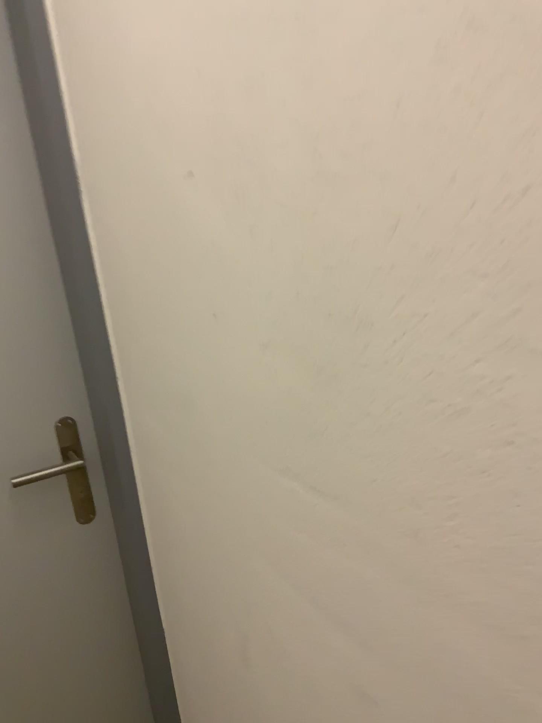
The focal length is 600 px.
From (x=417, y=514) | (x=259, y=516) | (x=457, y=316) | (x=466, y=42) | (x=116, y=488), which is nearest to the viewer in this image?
(x=466, y=42)

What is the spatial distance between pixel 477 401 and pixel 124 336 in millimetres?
706

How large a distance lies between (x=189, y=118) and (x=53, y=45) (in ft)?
1.45

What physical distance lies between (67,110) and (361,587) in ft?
2.68

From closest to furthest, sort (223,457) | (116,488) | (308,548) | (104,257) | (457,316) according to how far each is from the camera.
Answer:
(457,316)
(308,548)
(223,457)
(104,257)
(116,488)

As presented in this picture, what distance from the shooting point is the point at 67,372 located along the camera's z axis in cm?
115

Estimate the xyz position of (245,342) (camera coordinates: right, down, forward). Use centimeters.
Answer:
(-3, -1, 65)

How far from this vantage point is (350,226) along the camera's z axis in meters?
0.46

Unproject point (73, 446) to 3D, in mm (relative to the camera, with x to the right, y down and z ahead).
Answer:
(-388, 183, 1184)

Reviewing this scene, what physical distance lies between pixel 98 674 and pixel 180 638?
281 mm

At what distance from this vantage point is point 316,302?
0.52 metres

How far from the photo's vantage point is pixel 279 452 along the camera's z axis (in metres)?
0.65

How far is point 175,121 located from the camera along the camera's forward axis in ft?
2.21

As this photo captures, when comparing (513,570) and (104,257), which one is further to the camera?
(104,257)

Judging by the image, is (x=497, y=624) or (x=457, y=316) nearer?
(x=457, y=316)

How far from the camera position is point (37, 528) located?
3.84 feet

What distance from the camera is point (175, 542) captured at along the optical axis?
1.04m

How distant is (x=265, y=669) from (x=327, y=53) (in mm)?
770

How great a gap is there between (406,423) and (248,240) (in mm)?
250

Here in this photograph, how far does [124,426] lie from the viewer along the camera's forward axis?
43.0 inches

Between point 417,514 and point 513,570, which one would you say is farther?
point 417,514

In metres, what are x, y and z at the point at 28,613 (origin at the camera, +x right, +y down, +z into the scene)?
(-0.48, 0.52, 1.20)

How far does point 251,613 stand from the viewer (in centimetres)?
83
